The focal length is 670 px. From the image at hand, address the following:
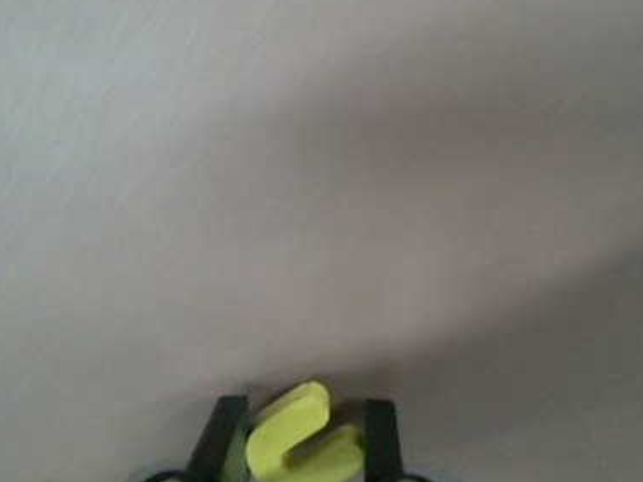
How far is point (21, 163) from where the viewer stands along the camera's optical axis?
15.9 centimetres

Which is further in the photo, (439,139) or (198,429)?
(198,429)

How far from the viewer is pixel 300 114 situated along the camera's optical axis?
151 millimetres

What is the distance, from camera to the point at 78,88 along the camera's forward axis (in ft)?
0.505

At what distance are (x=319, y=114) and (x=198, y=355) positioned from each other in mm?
66

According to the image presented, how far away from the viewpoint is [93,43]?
15.1cm

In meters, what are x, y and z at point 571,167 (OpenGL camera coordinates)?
(0.057, 0.017, -0.149)

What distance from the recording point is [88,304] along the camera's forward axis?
166mm

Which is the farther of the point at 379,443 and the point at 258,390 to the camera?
the point at 258,390

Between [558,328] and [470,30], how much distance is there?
7.3 centimetres

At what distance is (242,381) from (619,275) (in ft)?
0.310

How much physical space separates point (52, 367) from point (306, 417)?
66 mm

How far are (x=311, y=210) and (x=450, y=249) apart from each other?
0.111ft

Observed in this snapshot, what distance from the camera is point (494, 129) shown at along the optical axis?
0.148 metres

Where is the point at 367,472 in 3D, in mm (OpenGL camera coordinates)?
(9, -44, -129)

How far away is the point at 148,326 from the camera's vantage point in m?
0.166

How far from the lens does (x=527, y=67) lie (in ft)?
0.473

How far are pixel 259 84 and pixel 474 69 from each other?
1.91 inches

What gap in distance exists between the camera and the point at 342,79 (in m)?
0.148

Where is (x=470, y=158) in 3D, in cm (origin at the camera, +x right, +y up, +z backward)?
(3.4, 1.9, -15.0)
